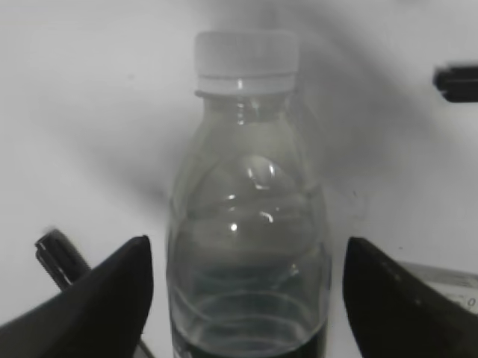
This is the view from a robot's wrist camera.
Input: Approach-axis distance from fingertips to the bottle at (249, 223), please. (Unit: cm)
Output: 3.5 cm.
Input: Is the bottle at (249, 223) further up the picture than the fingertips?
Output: Yes.
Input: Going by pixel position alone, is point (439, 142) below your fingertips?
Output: No.
